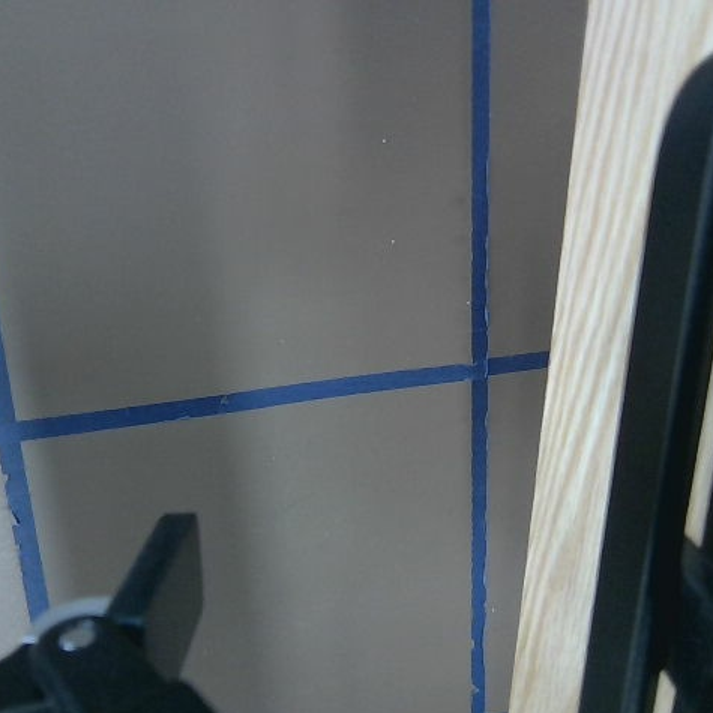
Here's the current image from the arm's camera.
the handle bar seen at (686, 389) left-right relation to gripper	right
